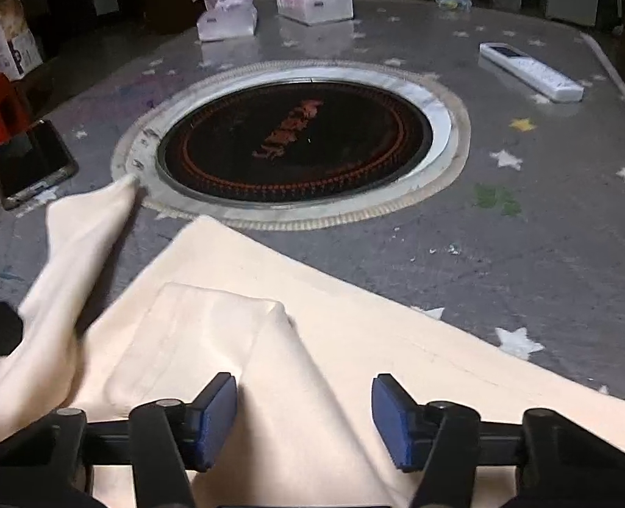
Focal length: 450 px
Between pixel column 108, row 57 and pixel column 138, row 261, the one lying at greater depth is pixel column 108, row 57.
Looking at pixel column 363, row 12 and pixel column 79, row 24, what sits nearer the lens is pixel column 363, row 12.
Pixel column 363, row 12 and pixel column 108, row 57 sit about 315.7cm from each other.
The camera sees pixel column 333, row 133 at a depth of 36.6cm.
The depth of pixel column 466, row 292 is 22.4cm.
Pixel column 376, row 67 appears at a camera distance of 47.6cm.
